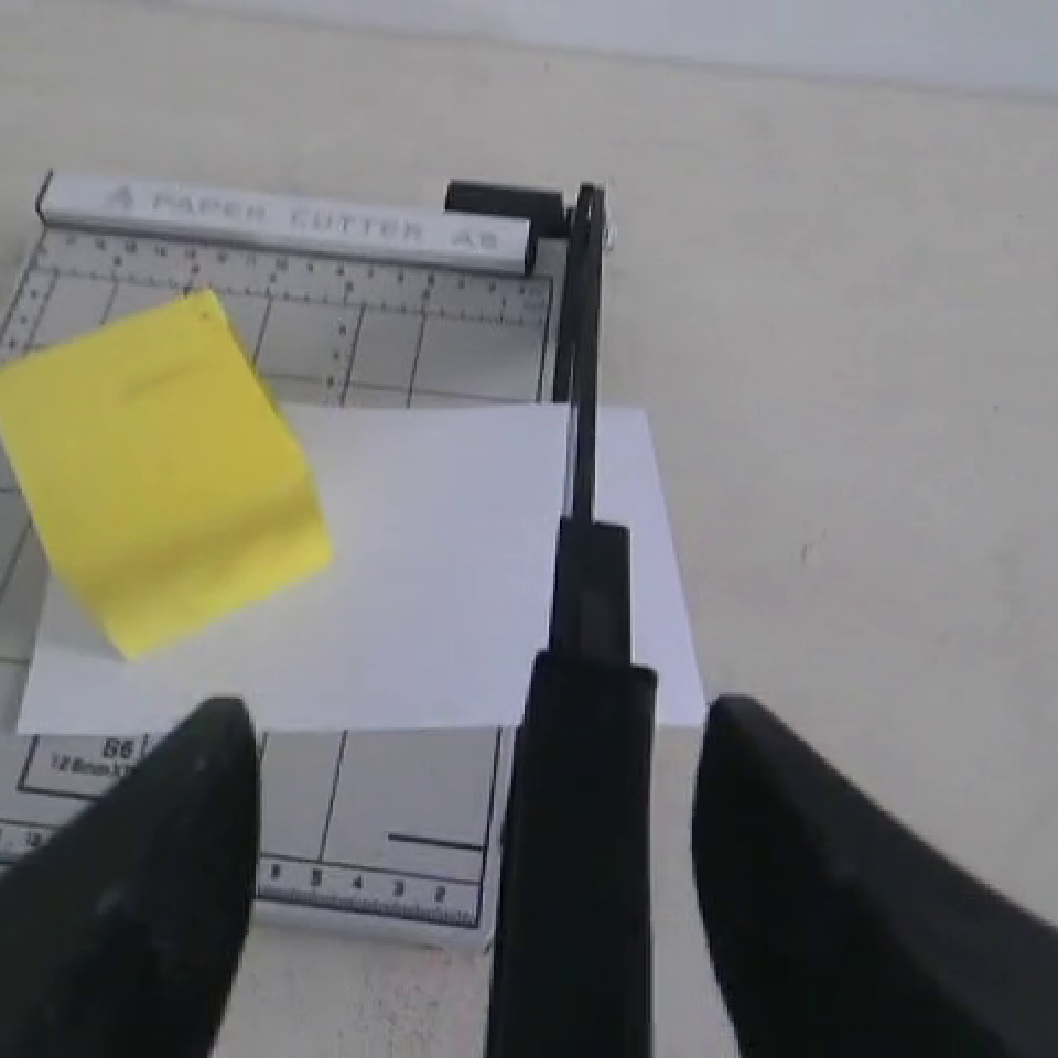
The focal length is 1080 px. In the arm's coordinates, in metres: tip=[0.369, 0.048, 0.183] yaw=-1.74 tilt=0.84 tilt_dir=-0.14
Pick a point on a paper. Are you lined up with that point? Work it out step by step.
Paper: at (164, 474)
Where the gripper would land if lowered straight down: (487, 922)
Offset right in the image ~ -0.076 m
Offset up in the image ~ 0.089 m
Image right, in the arm's axes = (cos(yaw), sin(yaw)) = (cos(-1.74), sin(-1.74)) = (-0.168, -0.986)
Image up, in the arm's axes = (-sin(yaw), cos(yaw)) = (0.986, -0.168)
Move = offset right * image right + offset up * image up = -0.076 * (-0.168, -0.986) + 0.089 * (0.986, -0.168) = (0.101, 0.060) m
New position = tip + move = (0.369, 0.048) + (0.101, 0.060) = (0.470, 0.108) m
Distance to move = sqrt(0.101**2 + 0.060**2) = 0.117 m
Lined up (within 0.02 m)? 0.117 >= 0.02, so no
